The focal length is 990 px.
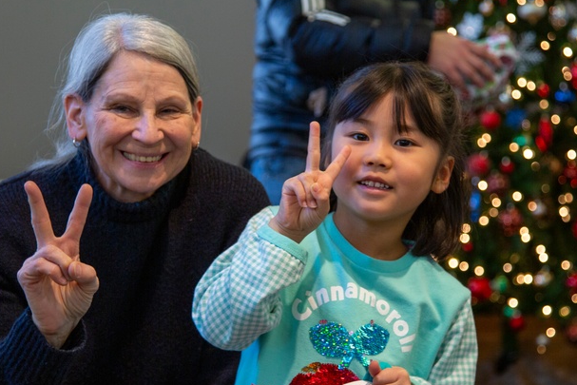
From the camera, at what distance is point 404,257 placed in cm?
154

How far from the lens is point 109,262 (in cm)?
158

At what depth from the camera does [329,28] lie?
7.43 feet

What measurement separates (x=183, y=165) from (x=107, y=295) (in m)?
0.24

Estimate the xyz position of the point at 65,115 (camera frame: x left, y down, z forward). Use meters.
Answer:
(0.37, -0.13, 1.65)

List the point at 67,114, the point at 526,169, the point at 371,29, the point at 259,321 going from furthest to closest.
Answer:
the point at 526,169 → the point at 371,29 → the point at 67,114 → the point at 259,321

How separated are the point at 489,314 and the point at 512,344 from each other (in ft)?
0.76

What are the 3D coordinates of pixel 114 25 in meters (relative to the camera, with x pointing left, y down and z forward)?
(0.28, -0.27, 1.62)

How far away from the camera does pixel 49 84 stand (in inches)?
176

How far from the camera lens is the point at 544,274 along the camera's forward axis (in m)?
3.81

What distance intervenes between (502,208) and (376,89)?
8.07 feet

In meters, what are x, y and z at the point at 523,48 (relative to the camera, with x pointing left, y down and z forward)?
(-0.94, -0.57, 3.96)

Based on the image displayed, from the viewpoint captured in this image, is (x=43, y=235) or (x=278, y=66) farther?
(x=278, y=66)

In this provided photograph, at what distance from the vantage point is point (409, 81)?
1.52 meters

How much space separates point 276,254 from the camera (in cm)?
133

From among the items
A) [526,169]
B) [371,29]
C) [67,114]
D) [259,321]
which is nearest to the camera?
[259,321]

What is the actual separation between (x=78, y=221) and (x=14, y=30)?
3.26 meters

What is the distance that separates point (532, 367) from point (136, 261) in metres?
2.94

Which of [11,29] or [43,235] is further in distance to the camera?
[11,29]

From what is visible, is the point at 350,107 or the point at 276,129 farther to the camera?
the point at 276,129

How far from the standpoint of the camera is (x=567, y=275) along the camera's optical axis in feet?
12.6

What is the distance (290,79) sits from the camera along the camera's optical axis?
2.39 metres

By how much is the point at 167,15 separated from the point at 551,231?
2007mm
